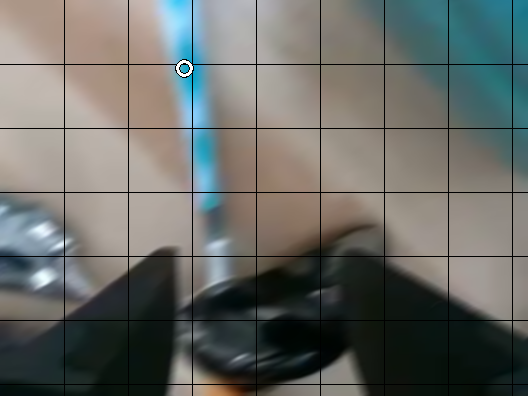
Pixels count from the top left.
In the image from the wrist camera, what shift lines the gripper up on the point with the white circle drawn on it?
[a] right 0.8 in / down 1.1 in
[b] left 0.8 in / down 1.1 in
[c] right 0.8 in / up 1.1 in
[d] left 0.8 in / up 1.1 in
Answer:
d
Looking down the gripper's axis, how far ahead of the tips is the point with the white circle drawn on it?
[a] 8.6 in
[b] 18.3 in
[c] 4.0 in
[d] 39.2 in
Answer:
c
